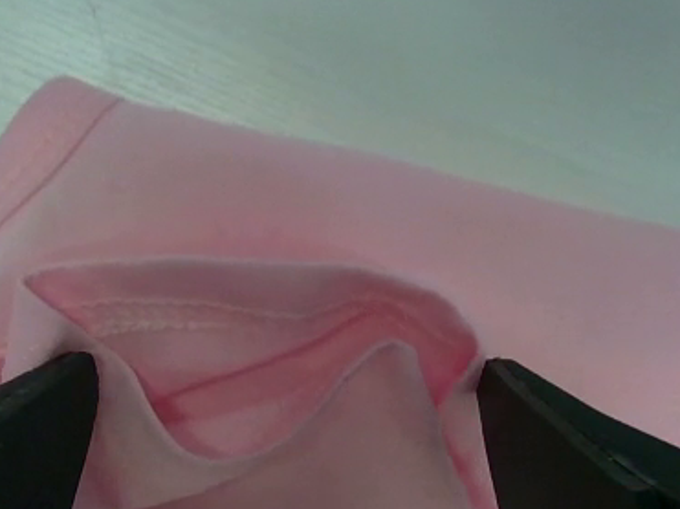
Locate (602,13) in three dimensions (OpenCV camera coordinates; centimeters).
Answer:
(7.0, -6.4, 19.6)

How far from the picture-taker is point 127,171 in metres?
0.158

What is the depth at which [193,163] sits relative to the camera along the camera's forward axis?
0.538 ft

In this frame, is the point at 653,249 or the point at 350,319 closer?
the point at 350,319

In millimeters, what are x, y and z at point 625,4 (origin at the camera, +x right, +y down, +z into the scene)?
(76, -67, 196)

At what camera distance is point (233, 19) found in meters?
0.181

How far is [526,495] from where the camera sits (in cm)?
11.7

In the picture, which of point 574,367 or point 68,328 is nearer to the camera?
point 68,328

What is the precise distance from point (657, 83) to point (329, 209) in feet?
0.320

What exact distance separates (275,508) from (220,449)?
1.9 centimetres

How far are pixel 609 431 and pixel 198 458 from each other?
92 mm

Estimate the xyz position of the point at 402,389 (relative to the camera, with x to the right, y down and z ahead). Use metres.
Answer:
(0.014, 0.031, 0.163)

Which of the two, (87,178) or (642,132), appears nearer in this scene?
(87,178)

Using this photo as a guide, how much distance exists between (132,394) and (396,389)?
2.32 inches

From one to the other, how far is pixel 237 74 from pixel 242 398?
81 mm

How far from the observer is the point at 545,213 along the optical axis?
18.9cm

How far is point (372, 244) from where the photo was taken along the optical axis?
0.179 m

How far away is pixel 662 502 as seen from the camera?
7.4 cm

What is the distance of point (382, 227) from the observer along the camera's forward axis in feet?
0.589

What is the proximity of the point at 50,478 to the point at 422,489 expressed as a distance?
8.3 centimetres

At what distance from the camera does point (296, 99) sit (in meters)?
0.184
